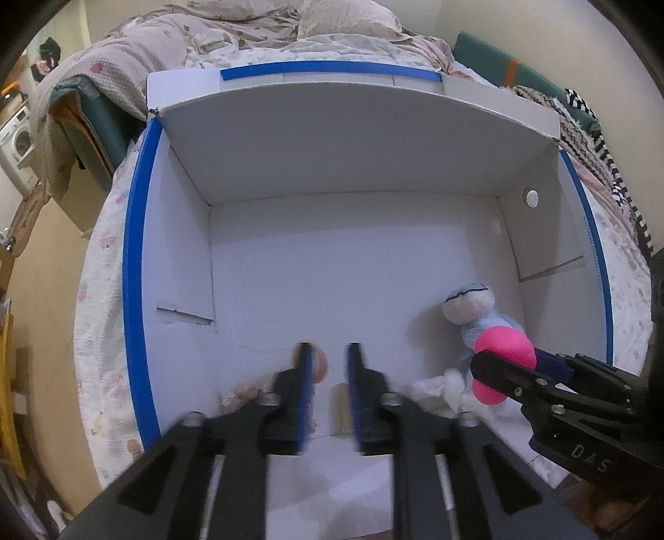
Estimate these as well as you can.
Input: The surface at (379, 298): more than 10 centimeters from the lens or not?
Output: Yes
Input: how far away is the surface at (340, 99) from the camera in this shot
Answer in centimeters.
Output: 12.2
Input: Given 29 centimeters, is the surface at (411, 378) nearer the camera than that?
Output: Yes
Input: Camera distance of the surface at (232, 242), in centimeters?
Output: 21.2
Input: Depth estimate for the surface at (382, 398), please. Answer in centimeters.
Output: 8.4
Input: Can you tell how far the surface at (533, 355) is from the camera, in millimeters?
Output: 114
